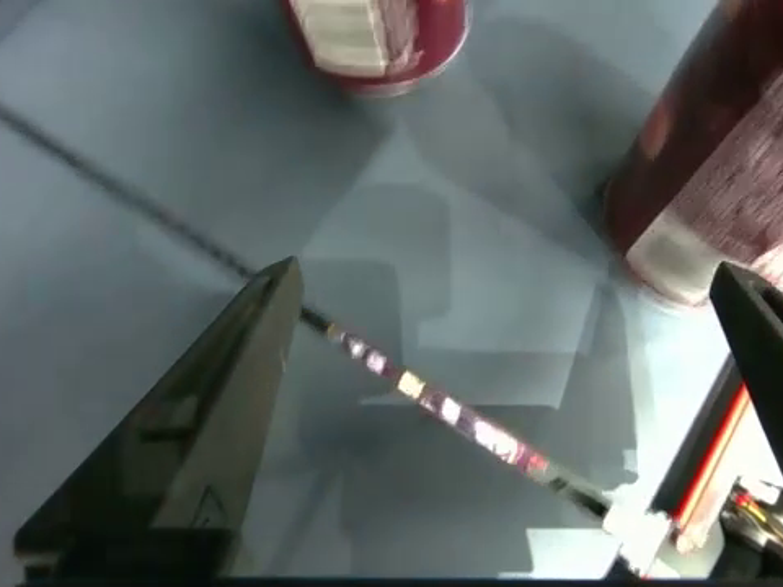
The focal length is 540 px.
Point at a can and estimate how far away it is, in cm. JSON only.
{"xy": [379, 43], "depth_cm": 17.0}
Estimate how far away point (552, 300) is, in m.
0.183
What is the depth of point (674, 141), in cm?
12.8
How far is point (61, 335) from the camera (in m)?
0.185
